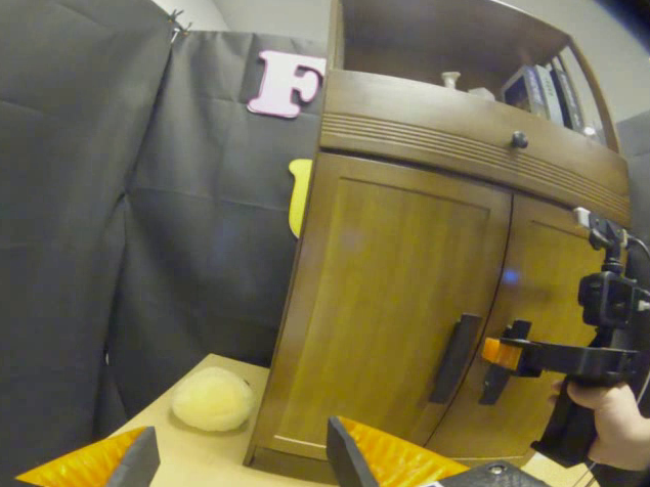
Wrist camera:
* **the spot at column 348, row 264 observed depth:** 384 mm
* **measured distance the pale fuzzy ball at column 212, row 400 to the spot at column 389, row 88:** 678 mm
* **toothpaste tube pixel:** not in the image
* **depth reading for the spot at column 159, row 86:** 982 mm
